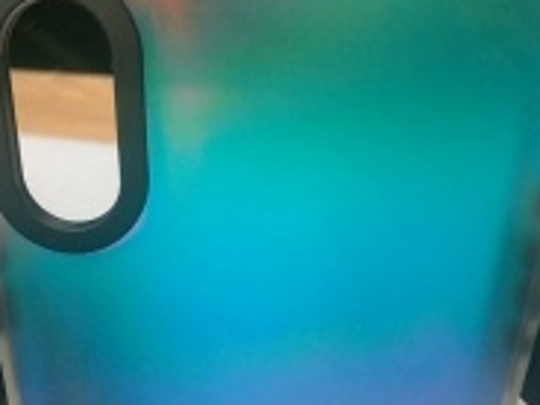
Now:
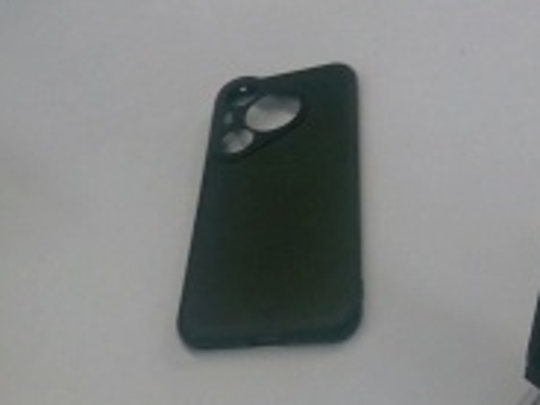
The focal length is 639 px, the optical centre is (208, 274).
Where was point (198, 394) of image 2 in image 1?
out of view
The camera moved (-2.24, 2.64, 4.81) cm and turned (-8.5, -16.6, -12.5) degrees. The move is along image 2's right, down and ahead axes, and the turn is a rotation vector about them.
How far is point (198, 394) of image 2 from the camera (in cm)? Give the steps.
Same point in image 1: out of view, so can't triangulate
Estimated depth ≈ 25.7 cm
